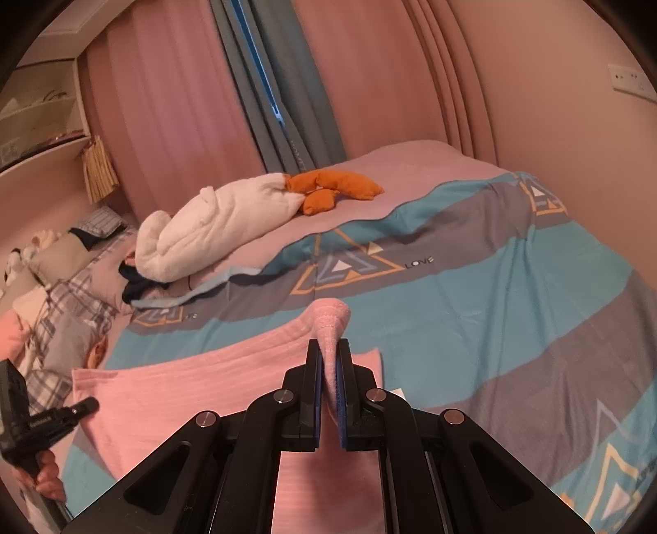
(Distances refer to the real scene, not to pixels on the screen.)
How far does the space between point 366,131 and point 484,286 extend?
1.063 metres

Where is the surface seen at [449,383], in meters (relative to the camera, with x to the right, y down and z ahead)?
(0.145, 0.123, 0.262)

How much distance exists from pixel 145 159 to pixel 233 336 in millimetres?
1441

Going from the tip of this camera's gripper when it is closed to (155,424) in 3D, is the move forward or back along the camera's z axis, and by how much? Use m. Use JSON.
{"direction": "forward", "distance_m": 0.050}

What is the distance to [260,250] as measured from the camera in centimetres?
61.6

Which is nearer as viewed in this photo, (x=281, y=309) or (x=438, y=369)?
(x=438, y=369)

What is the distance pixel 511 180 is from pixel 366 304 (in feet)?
1.613

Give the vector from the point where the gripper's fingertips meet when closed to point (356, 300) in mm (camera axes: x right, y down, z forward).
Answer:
(49, -3, 325)

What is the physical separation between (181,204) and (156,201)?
0.664ft

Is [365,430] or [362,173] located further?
[362,173]

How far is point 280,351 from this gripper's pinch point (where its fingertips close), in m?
0.064

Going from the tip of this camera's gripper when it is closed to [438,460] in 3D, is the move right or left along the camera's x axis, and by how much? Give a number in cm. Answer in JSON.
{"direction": "right", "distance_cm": 3.3}

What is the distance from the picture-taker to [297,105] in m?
1.009

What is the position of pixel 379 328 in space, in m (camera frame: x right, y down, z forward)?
(0.078, 0.073, 0.379)

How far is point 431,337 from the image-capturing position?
329 mm

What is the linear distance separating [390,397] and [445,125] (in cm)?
144.0

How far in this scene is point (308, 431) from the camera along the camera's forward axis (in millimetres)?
66

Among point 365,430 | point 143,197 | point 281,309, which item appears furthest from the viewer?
point 143,197

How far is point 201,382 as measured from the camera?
0.612ft

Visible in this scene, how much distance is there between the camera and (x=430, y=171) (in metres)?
0.757

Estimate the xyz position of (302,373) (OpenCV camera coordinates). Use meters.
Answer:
(-0.010, 0.036, 0.095)

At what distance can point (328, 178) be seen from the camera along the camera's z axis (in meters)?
0.718

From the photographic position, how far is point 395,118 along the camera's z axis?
3.463 feet

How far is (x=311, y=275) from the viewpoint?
0.558 metres

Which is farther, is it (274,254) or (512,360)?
(274,254)

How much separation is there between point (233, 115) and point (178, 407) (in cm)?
136.0

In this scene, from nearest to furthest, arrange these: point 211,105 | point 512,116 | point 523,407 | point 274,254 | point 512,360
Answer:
point 523,407 < point 512,360 < point 274,254 < point 512,116 < point 211,105
